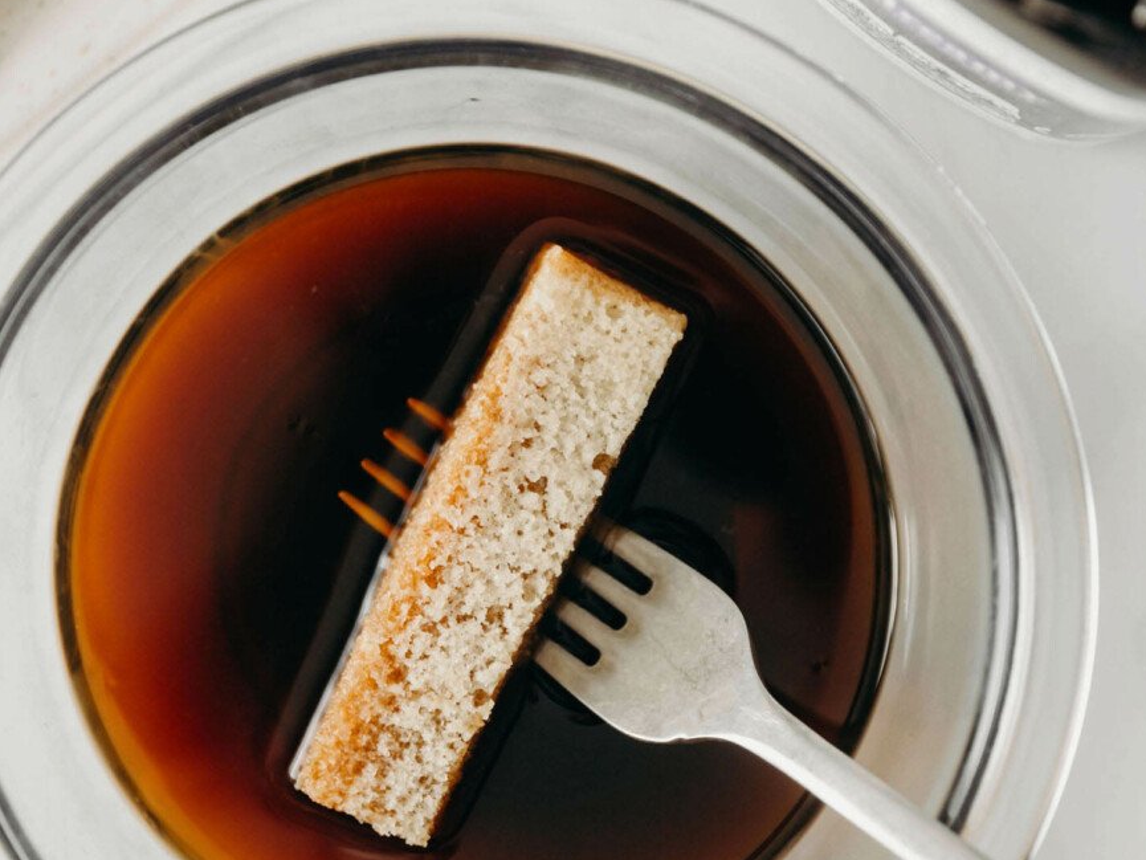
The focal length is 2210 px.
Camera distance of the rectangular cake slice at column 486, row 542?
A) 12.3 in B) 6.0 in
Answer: A
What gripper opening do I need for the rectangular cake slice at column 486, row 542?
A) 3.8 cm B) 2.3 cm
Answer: B
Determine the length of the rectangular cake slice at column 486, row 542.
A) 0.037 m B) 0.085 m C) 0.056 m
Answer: B
